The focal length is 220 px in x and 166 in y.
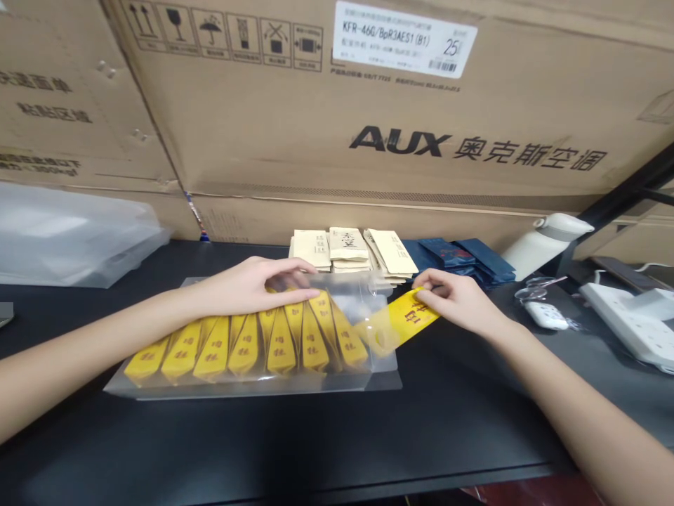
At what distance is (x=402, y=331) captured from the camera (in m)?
0.265

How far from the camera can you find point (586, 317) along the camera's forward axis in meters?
0.370

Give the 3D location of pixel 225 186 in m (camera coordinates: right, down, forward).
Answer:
(-0.169, -0.133, 0.345)

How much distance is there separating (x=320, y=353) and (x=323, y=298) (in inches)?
3.02

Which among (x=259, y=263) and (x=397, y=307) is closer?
(x=259, y=263)

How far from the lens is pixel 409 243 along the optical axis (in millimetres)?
427

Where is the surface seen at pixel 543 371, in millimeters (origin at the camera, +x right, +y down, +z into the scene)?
(200, 152, 204)

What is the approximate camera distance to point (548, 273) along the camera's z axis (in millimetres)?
462

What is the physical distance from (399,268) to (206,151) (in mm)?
339

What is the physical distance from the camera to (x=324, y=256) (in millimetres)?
341

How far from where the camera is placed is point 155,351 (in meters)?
0.205

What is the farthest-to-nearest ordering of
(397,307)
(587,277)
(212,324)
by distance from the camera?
1. (587,277)
2. (397,307)
3. (212,324)

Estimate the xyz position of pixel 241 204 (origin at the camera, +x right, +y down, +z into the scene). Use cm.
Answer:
(-15.7, -10.6, 37.4)

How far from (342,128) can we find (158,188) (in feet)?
0.964

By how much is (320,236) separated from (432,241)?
221 millimetres

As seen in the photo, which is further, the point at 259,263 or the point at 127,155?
the point at 127,155

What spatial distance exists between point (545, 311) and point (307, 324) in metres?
0.380

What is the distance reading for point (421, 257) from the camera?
0.390m

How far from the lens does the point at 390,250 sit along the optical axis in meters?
0.357

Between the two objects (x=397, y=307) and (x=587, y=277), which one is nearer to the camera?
(x=397, y=307)

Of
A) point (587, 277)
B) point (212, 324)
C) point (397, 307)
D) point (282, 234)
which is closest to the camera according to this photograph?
point (212, 324)

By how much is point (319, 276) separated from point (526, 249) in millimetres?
373

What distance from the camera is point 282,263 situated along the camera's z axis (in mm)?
248
